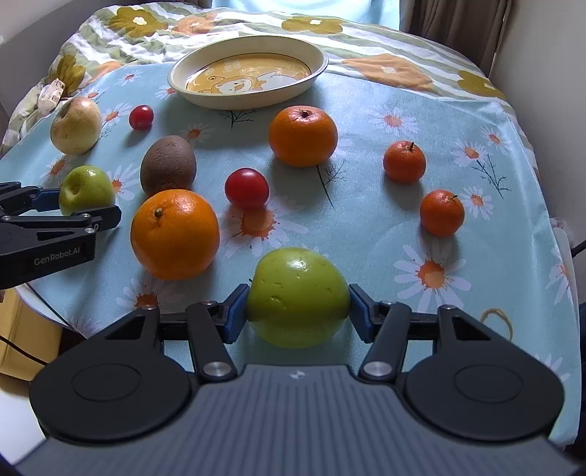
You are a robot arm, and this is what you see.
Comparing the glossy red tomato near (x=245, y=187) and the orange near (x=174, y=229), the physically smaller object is the glossy red tomato.
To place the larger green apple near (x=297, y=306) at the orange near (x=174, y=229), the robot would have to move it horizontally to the left in the image.
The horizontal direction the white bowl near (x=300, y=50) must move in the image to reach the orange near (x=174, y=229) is left.
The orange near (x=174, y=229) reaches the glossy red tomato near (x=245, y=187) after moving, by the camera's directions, 0.033 m to the right, 0.029 m up and 0.046 m forward.
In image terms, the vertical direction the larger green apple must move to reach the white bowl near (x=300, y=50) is up.
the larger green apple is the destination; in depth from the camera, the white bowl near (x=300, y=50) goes closer
